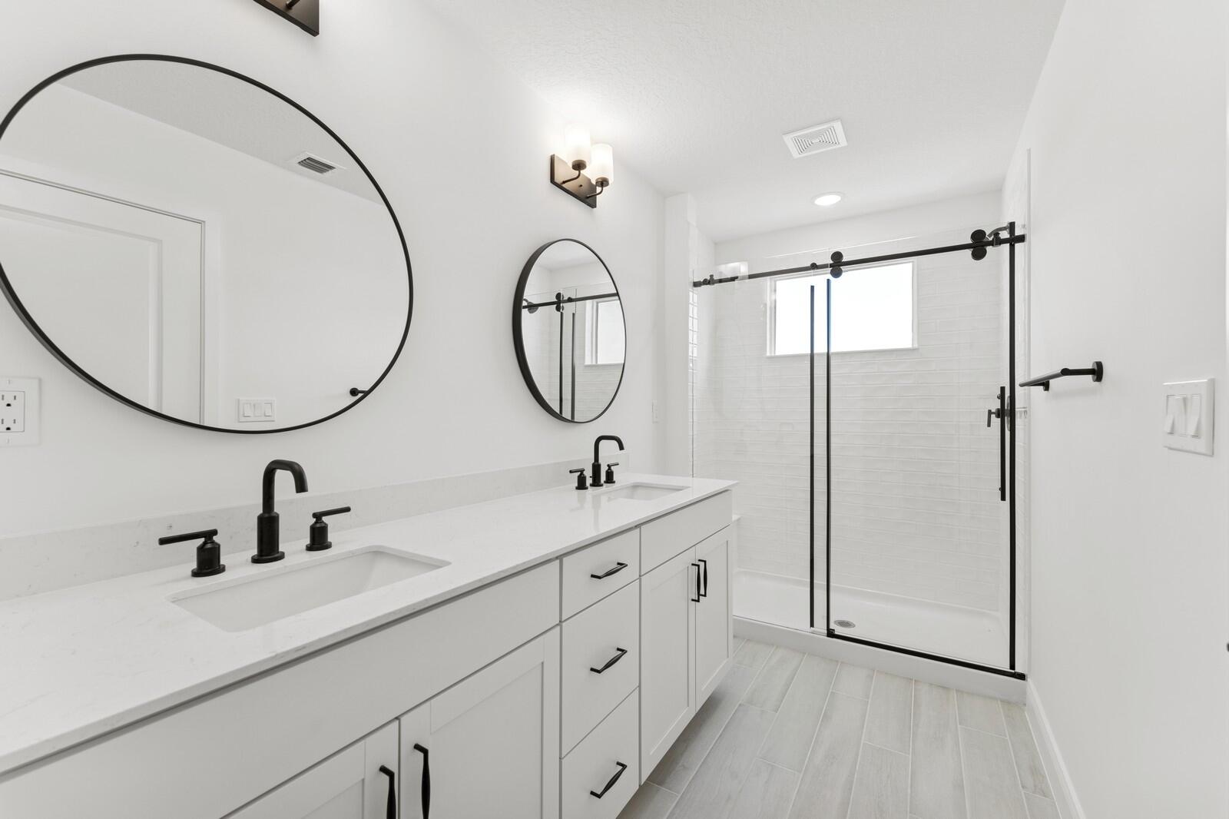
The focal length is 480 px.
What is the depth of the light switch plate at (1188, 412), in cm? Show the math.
Endpoints: (1188, 380), (1188, 453)
True size: about 11.8 cm
Size in the image = 453 - 380 = 73 px
Depth = focal length * true size / size in the image = 480 * 11.8 / 73 = 77.6 cm
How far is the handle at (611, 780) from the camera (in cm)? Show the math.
Endpoints: (624, 763), (594, 797)
True size: about 11.9 cm
Size in the image = sqrt((624 - 594)^2 + (797 - 763)^2) = 45 px
Depth = focal length * true size / size in the image = 480 * 11.9 / 45 = 126.9 cm
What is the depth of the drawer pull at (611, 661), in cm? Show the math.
Endpoints: (593, 673), (624, 648)
True size: about 10.4 cm
Size in the image = sqrt((624 - 593)^2 + (673 - 648)^2) = 40 px
Depth = focal length * true size / size in the image = 480 * 10.4 / 40 = 124.8 cm
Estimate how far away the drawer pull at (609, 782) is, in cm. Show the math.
Endpoints: (624, 763), (594, 797)
True size: about 11.9 cm
Size in the image = sqrt((624 - 594)^2 + (797 - 763)^2) = 45 px
Depth = focal length * true size / size in the image = 480 * 11.9 / 45 = 126.9 cm
